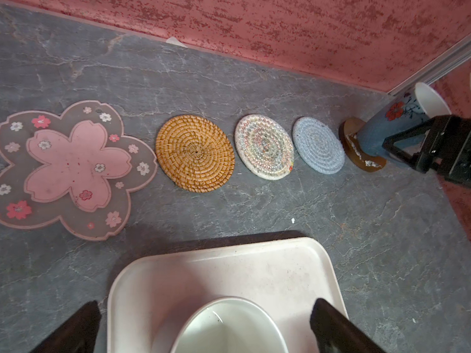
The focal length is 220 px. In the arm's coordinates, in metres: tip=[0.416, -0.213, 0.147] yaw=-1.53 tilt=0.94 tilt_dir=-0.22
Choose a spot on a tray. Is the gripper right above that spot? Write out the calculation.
Tray: pixel (281, 273)
Where the gripper would land: (157, 304)
Error right in the image: about 0.147 m
Error up in the image: about 0.028 m
Image right, in the arm's axes = (cos(yaw), sin(yaw)) = (cos(-1.53), sin(-1.53)) = (0.041, -0.999)
Image up, in the arm's axes = (-sin(yaw), cos(yaw)) = (0.999, 0.041)
Move = error right * image right + error up * image up = 0.147 * (0.041, -0.999) + 0.028 * (0.999, 0.041) = (0.034, -0.146) m
New position = tip + move = (0.416, -0.213) + (0.034, -0.146) = (0.450, -0.359) m
Length of the move = sqrt(0.034^2 + (-0.146)^2) = 0.150 m
Lined up (within 0.02 m)? 0.150 >= 0.02, so no
